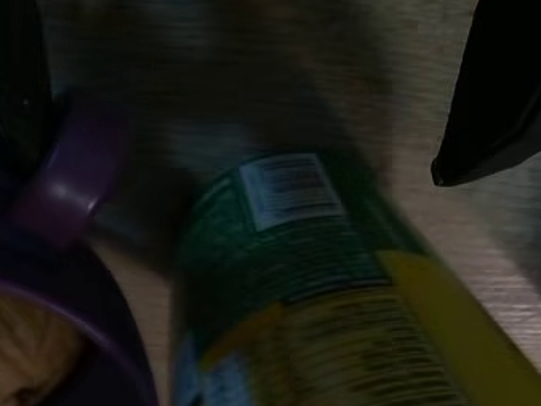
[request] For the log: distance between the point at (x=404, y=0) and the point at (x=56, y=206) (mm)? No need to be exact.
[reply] 96 mm
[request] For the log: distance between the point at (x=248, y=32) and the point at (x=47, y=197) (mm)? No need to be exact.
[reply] 70 mm
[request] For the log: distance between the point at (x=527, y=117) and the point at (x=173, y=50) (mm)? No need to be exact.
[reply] 86 mm
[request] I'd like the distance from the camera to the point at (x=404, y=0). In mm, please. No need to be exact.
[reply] 155 mm
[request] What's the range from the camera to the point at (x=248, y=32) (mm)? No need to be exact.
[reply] 151 mm
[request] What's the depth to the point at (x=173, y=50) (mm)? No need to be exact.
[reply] 149 mm
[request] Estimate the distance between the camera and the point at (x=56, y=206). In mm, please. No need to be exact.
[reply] 103 mm
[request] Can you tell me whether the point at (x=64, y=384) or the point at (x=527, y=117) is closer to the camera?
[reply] the point at (x=527, y=117)
